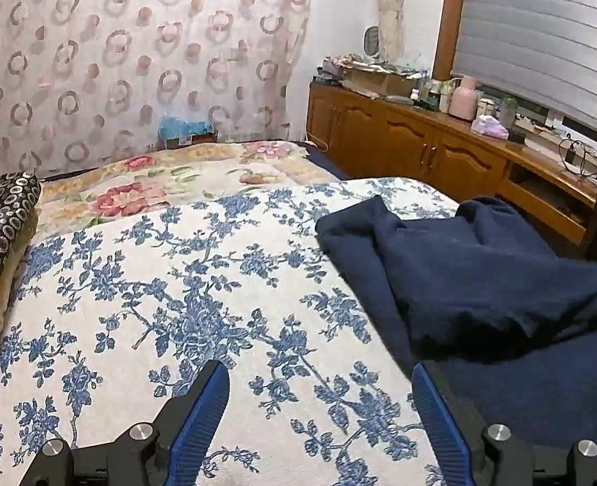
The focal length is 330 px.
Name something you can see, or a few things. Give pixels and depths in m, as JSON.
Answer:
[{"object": "navy garment", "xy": [478, 288], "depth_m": 0.214}, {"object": "bed", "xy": [200, 310], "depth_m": 0.231}]

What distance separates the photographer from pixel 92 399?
15.6cm

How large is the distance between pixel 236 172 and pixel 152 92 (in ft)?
3.451

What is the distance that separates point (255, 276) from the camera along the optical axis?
26.7 cm

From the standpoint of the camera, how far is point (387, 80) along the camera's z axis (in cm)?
157.5

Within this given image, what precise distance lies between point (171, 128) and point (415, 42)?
159.7 cm

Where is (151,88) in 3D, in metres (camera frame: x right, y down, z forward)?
(-0.875, -0.938, 1.681)

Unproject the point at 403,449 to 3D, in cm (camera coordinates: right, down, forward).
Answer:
(5.7, 11.2, 14.9)

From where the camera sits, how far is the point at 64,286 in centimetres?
23.7

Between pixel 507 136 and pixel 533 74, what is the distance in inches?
18.50

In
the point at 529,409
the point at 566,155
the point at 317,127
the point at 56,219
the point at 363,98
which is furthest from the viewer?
the point at 317,127

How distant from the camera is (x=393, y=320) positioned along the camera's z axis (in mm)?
225

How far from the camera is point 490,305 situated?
0.198 meters

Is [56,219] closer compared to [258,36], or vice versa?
[56,219]

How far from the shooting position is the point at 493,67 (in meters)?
1.418

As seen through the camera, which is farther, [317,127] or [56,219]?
[317,127]

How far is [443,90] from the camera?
5.175 feet

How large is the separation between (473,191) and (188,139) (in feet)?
4.889
